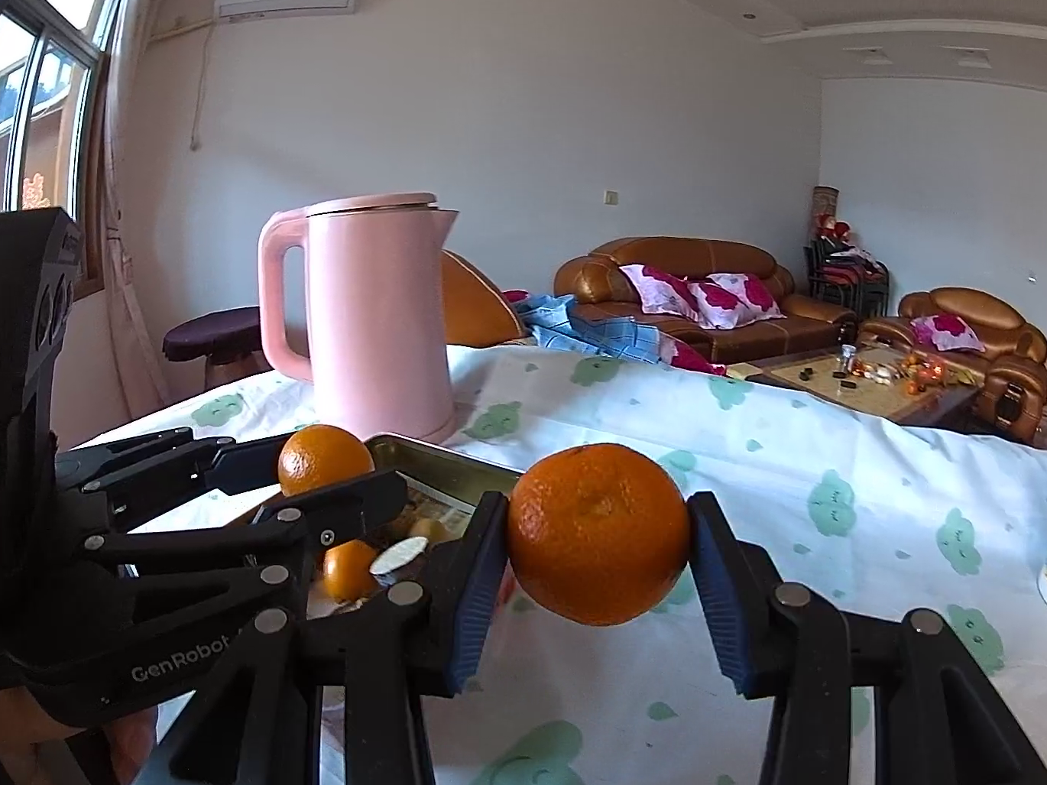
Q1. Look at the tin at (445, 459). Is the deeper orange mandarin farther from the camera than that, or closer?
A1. Closer.

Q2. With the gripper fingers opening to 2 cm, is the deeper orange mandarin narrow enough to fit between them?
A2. No.

